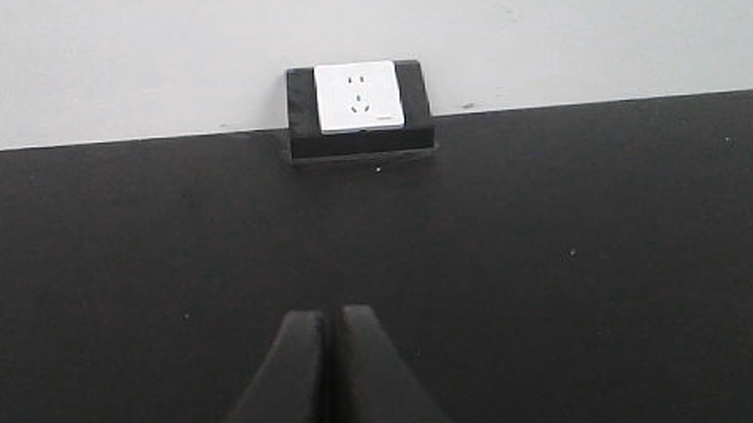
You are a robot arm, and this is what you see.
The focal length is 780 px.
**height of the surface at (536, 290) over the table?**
It's 0.0 centimetres up.

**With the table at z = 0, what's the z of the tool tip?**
The drop is 24.9 centimetres.

